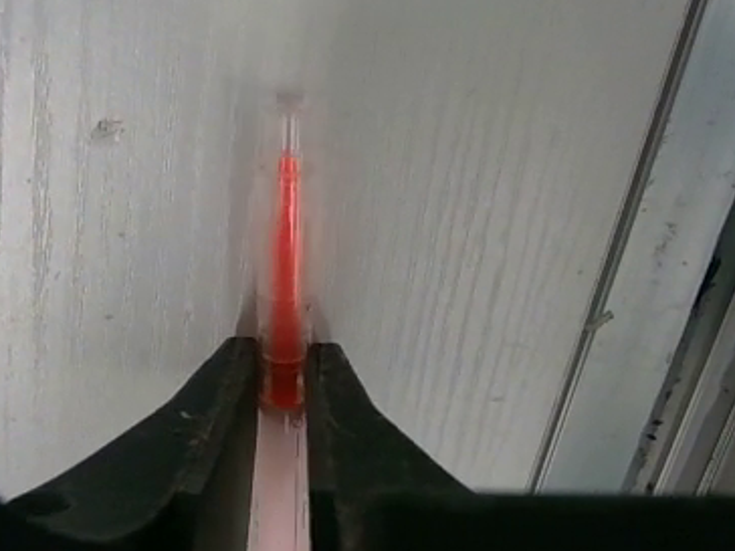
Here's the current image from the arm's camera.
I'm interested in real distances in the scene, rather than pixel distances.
distance the spot at pixel (x=144, y=202) and the spot at pixel (x=729, y=223) Answer: 11 cm
How much distance separates the camera from the spot at pixel (x=144, y=202)? Answer: 13 cm
depth from camera for the spot at pixel (x=471, y=67) Answer: 13 cm
What's nearer the camera in this picture, the spot at pixel (x=681, y=67) or the spot at pixel (x=729, y=223)? Answer: the spot at pixel (x=681, y=67)
Which is further into the scene, the spot at pixel (x=594, y=384) or the spot at pixel (x=410, y=174)? Answer: the spot at pixel (x=594, y=384)
Could you check if the spot at pixel (x=5, y=483) is closer to the camera than 7 cm? True or false? Answer: false
From the spot at pixel (x=594, y=384), how far is the spot at pixel (x=5, y=483)? Answer: 12 cm
Judging from the image, how far is the spot at pixel (x=410, y=174) from the spot at pixel (x=471, y=67)? Answer: 2 cm
